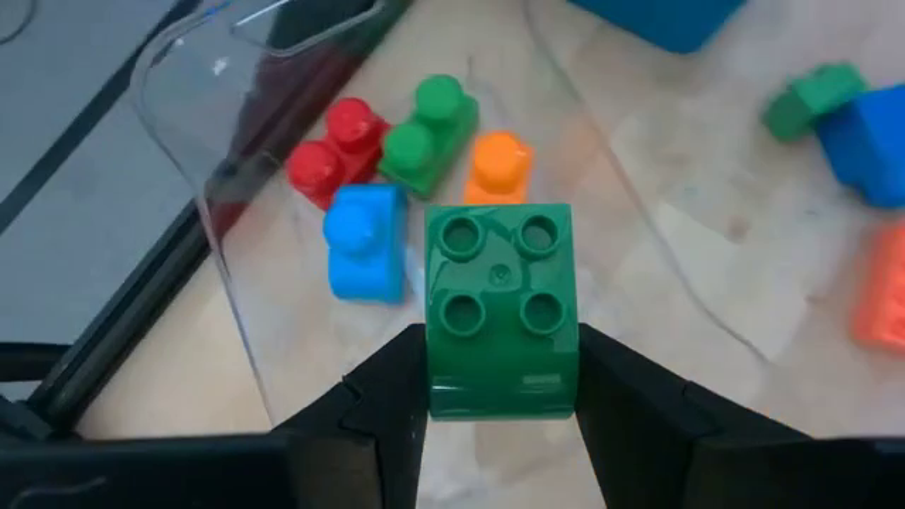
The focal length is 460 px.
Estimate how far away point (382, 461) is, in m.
0.061
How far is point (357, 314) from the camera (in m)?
0.264
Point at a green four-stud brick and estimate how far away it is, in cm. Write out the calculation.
Pixel: (501, 306)
Endpoints: (498, 205), (504, 419)
Apparent size = √((504 - 498)² + (419 - 205)²) = 214 px
Physical size ≈ 4.4 cm
Distance = focal length · physical size / apparent size = 460 · 4.4 / 214 = 9.5 cm
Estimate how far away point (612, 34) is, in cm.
28.6
